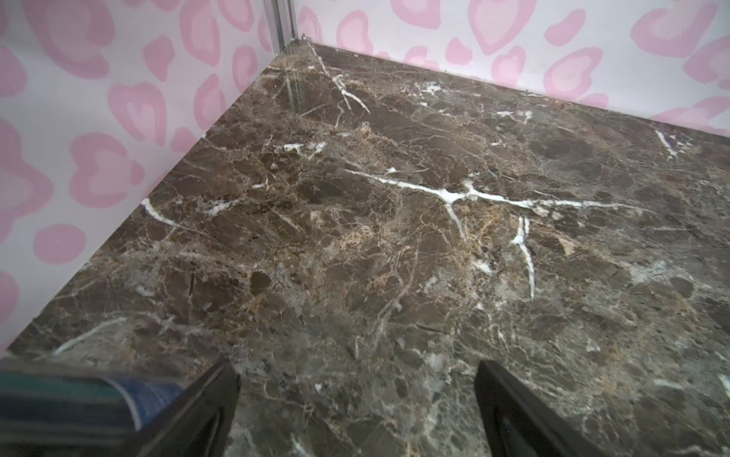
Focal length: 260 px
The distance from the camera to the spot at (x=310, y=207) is 22 cm.
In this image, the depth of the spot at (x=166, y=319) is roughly 17 cm.
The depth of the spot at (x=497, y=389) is 9 cm.
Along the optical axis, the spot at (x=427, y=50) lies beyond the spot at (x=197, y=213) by 14 cm.
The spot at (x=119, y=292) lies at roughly 18 cm from the camera.
